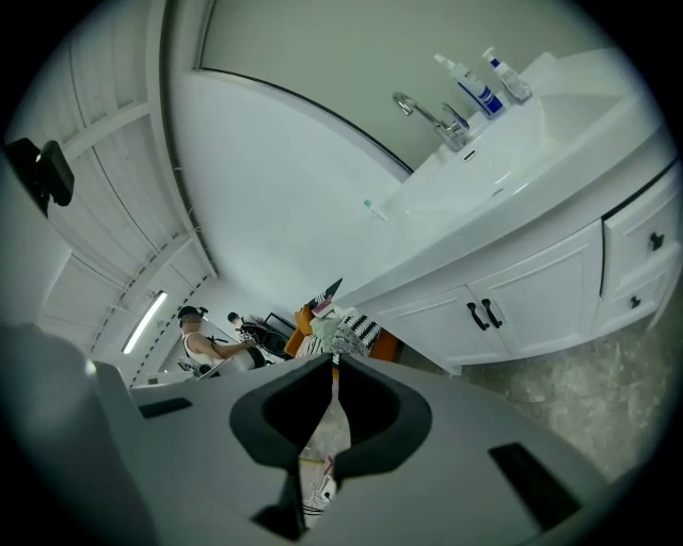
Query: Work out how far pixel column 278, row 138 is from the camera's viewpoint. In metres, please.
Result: About 0.633 m from the camera.
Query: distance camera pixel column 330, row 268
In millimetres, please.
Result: The depth is 1292 mm.
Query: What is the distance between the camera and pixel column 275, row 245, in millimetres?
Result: Maybe 1381 mm.
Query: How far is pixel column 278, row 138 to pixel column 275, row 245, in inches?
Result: Close to 35.5 in.
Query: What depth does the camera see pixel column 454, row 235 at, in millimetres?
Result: That's 193 mm.
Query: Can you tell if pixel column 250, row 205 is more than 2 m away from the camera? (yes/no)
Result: No.
